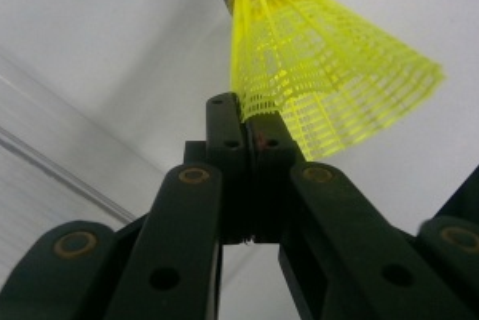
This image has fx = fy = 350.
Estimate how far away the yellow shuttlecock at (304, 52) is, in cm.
10.5
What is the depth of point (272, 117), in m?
0.10
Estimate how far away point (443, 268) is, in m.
0.06
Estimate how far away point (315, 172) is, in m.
0.08
